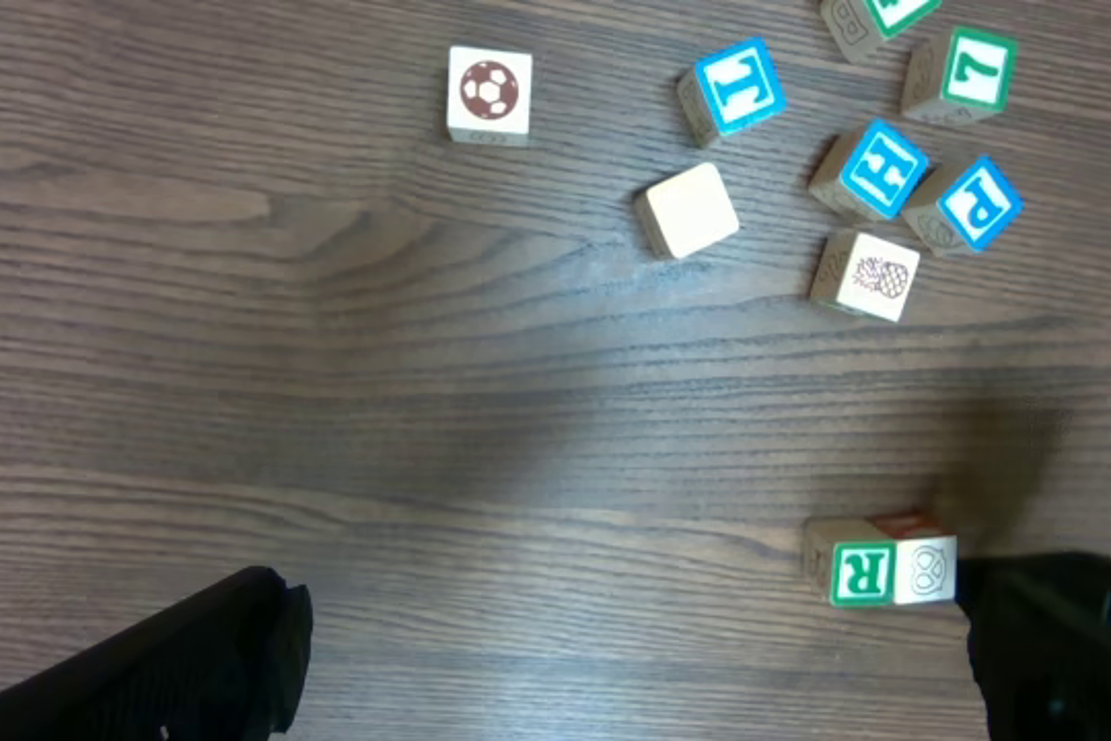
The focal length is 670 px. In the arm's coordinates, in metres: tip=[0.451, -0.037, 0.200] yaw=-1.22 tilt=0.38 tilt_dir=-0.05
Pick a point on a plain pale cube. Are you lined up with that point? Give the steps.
Plain pale cube: pixel (684, 206)
Spot straight below the gripper: (541, 399)
Error right in the image ~ 0.054 m
Error up in the image ~ 0.081 m
Image right, in the arm's axes = (cos(yaw), sin(yaw)) = (cos(-1.22), sin(-1.22)) = (0.344, -0.939)
Image up, in the arm's axes = (-sin(yaw), cos(yaw)) = (0.939, 0.344)
Move = error right * image right + error up * image up = 0.054 * (0.344, -0.939) + 0.081 * (0.939, 0.344) = (0.095, -0.023) m
Target = tip + move = (0.451, -0.037) + (0.095, -0.023) = (0.546, -0.060) m
Length of the move = sqrt(0.095**2 + (-0.023)**2) = 0.098 m
Lined up (within 0.02 m)? 0.098 >= 0.02, so no
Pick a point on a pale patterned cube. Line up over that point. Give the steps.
Pale patterned cube: pixel (492, 75)
Spot straight below the gripper: (541, 399)
Error right in the image ~ -0.019 m
Error up in the image ~ 0.127 m
Image right, in the arm's axes = (cos(yaw), sin(yaw)) = (cos(-1.22), sin(-1.22)) = (0.344, -0.939)
Image up, in the arm's axes = (-sin(yaw), cos(yaw)) = (0.939, 0.344)
Move = error right * image right + error up * image up = -0.019 * (0.344, -0.939) + 0.127 * (0.939, 0.344) = (0.113, 0.062) m
Target = tip + move = (0.451, -0.037) + (0.113, 0.062) = (0.564, 0.025) m
Length of the move = sqrt(0.113**2 + 0.062**2) = 0.129 m
Lined up before moving (within 0.02 m)? 0.129 >= 0.02, so no
